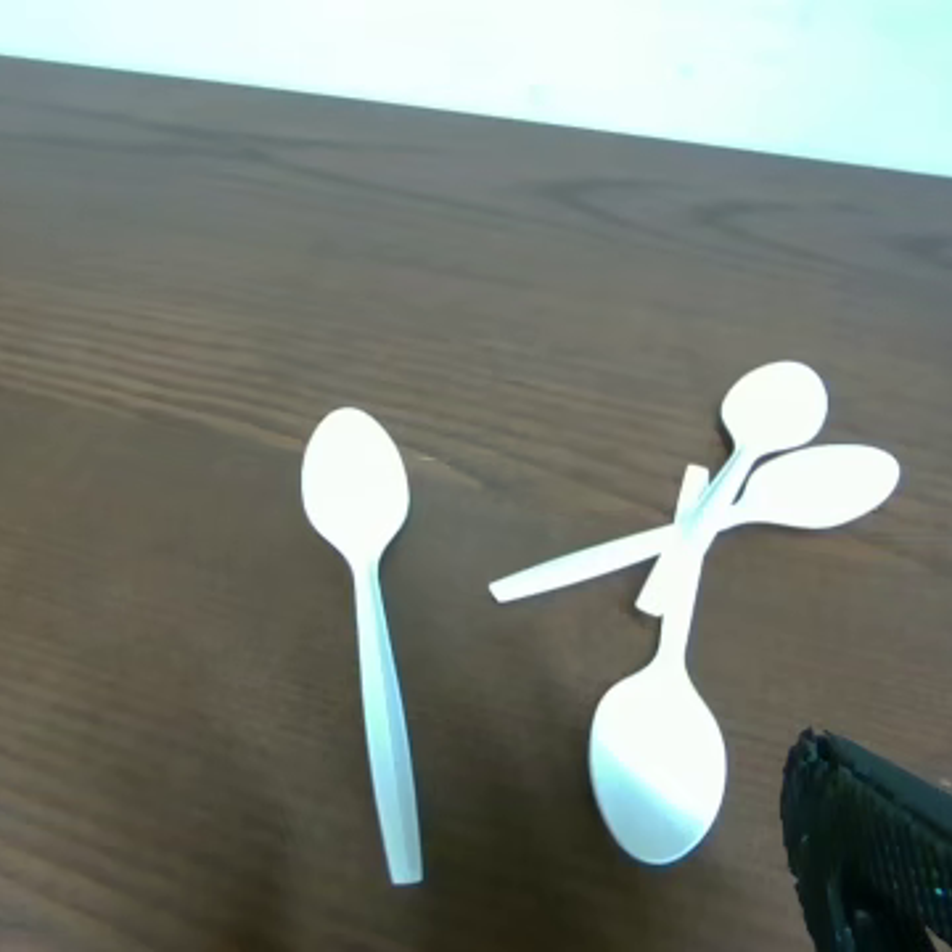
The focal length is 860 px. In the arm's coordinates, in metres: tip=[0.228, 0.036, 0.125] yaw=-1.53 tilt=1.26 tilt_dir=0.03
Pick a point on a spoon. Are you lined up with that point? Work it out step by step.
Spoon: pixel (355, 493)
Where the gripper would land if it went straight down: below the picture
Error right in the picture ≈ 0.000 m
Error up in the picture ≈ 0.170 m
Picture right, in the arm's axes = (cos(yaw), sin(yaw)) = (cos(-1.53), sin(-1.53)) = (0.041, -0.999)
Picture up, in the arm's axes = (-sin(yaw), cos(yaw)) = (0.999, 0.041)
Move = error right × picture right + error up × picture up = 0.000 × (0.041, -0.999) + 0.170 × (0.999, 0.041) = (0.170, 0.007) m
Target = tip + move = (0.228, 0.036) + (0.170, 0.007) = (0.398, 0.043) m
Length of the move = √(0.170² + 0.007²) = 0.170 m
Lined up (within 0.02 m)? 0.170 ≥ 0.02, so no
